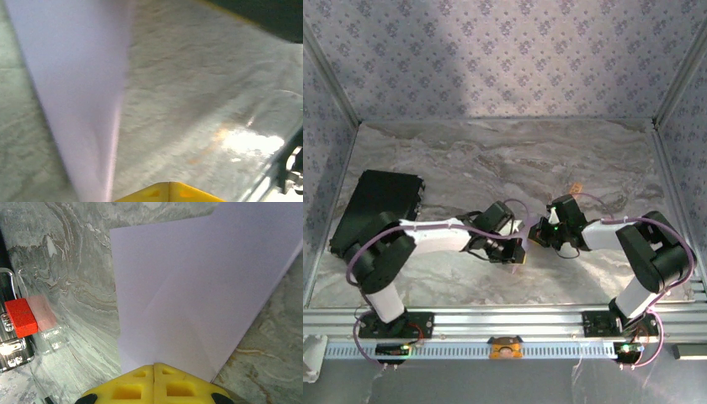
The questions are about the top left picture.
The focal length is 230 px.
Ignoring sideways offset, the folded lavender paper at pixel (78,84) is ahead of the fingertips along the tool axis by 0.5 inches.
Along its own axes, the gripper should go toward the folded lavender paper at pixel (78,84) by 1.3 inches left and 1.7 inches up.
